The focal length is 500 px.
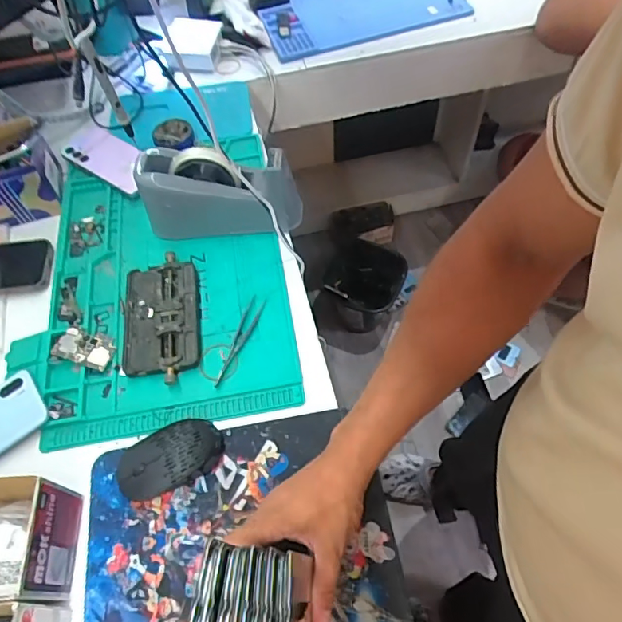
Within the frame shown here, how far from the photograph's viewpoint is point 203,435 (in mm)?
522

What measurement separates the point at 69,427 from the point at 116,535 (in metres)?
0.136

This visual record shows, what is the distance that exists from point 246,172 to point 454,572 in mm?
986

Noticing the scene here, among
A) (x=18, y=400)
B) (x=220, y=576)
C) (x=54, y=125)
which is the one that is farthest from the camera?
(x=54, y=125)

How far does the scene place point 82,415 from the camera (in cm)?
56.9

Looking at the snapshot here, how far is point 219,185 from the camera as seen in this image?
2.094ft

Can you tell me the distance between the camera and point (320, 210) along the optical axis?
160.5cm

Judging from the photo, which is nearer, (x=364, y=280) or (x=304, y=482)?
(x=304, y=482)

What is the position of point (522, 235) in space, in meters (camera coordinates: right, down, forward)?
(0.146, -0.052, 0.344)

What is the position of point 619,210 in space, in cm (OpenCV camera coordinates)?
(13.5, -4.4, 22.0)

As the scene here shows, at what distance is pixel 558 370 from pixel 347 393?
1.100 metres

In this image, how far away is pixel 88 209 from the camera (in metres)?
0.738

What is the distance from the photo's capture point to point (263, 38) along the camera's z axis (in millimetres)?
930

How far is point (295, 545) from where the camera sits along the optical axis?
1.385 feet

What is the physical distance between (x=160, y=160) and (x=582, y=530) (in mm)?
606

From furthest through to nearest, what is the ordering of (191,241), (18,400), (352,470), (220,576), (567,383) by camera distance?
1. (191,241)
2. (18,400)
3. (352,470)
4. (220,576)
5. (567,383)

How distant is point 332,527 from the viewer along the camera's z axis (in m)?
0.422

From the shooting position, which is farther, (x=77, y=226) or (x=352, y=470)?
(x=77, y=226)

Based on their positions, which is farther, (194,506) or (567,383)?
(194,506)

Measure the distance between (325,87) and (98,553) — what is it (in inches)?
32.43

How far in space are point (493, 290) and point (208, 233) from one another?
43.1 cm

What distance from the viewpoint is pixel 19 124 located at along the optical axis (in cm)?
76.8

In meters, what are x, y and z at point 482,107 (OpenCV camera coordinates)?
(0.522, -0.622, 1.527)
